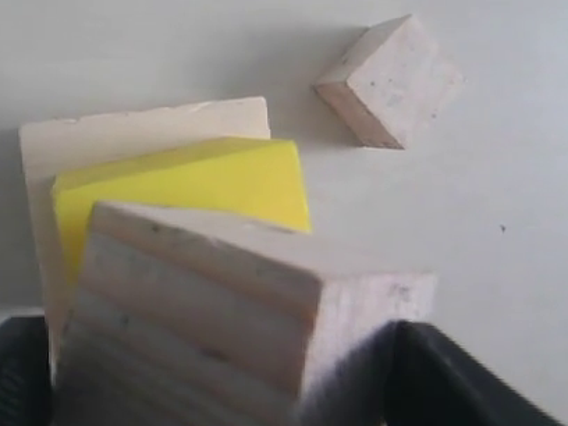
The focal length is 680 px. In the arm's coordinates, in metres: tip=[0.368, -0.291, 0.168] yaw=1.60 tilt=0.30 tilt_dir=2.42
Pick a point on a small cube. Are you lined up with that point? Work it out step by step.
Small cube: at (391, 85)
Spot straight below the gripper: (229, 369)
Gap right in the picture ~ 0.101 m
Gap up in the picture ~ 0.051 m
Picture right, in the arm's axes = (cos(yaw), sin(yaw)) = (cos(1.60), sin(1.60)) = (-0.029, 1.000)
Picture up, in the arm's axes = (-sin(yaw), cos(yaw)) = (-1.000, -0.029)
Move = gap right * picture right + gap up * picture up = 0.101 * (-0.029, 1.000) + 0.051 * (-1.000, -0.029) = (-0.054, 0.100) m
New position = tip + move = (0.368, -0.291) + (-0.054, 0.100) = (0.314, -0.191) m
Distance to move = sqrt((-0.054)**2 + 0.100**2) = 0.114 m
Lined up (within 0.02 m)? 0.114 >= 0.02, so no
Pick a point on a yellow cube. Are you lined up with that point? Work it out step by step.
Yellow cube: at (242, 176)
Spot straight below the gripper: (229, 369)
Gap right in the picture ~ 0.014 m
Gap up in the picture ~ 0.028 m
Picture right, in the arm's axes = (cos(yaw), sin(yaw)) = (cos(1.60), sin(1.60)) = (-0.029, 1.000)
Picture up, in the arm's axes = (-sin(yaw), cos(yaw)) = (-1.000, -0.029)
Move = gap right * picture right + gap up * picture up = 0.014 * (-0.029, 1.000) + 0.028 * (-1.000, -0.029) = (-0.028, 0.013) m
New position = tip + move = (0.368, -0.291) + (-0.028, 0.013) = (0.340, -0.278) m
Distance to move = sqrt((-0.028)**2 + 0.013**2) = 0.031 m
Lined up (within 0.02 m)? 0.031 >= 0.02, so no
